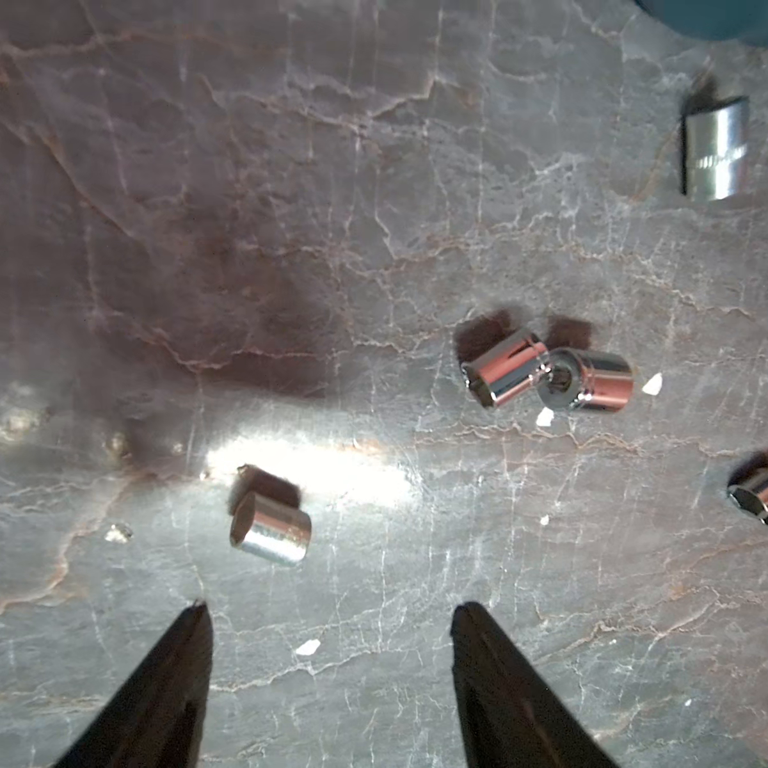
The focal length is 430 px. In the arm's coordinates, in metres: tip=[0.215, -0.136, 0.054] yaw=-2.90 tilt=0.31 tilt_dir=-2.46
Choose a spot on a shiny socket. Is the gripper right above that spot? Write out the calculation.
Shiny socket: pixel (270, 529)
Spot straight below the gripper: (299, 529)
Error right in the picture ≈ -0.008 m
Error up in the picture ≈ 0.002 m
Picture right, in the arm's axes = (cos(yaw), sin(yaw)) = (cos(-2.90), sin(-2.90)) = (-0.971, -0.239)
Picture up, in the arm's axes = (-sin(yaw), cos(yaw)) = (0.239, -0.971)
Move = error right × picture right + error up × picture up = -0.008 × (-0.971, -0.239) + 0.002 × (0.239, -0.971) = (0.008, 0.000) m
Target = tip + move = (0.215, -0.136) + (0.008, 0.000) = (0.223, -0.136) m
Length of the move = √(0.008² + 0.000²) = 0.008 m
Lined up (within 0.02 m)? 0.008 < 0.02, so yes
